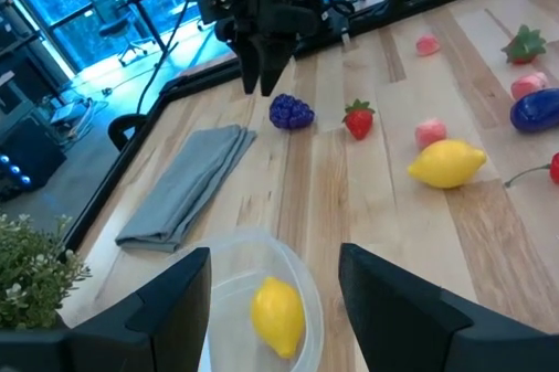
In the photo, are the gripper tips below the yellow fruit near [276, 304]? No.
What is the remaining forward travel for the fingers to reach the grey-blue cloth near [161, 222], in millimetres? Roughly 314mm.
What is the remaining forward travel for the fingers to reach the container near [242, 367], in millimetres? Roughly 131mm.
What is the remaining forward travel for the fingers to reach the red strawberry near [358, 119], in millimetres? Roughly 345mm.
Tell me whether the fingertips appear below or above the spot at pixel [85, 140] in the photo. The fingertips appear below the spot at pixel [85, 140] in the photo.
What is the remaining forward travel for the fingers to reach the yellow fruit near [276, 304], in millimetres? Roughly 129mm.
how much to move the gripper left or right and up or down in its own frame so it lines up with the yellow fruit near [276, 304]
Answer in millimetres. Shift 17mm right and 111mm down.
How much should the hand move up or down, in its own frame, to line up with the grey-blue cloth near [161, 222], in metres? Shift 0.125m down.
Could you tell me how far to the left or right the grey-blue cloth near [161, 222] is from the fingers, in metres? Roughly 0.109m left for the grey-blue cloth near [161, 222].
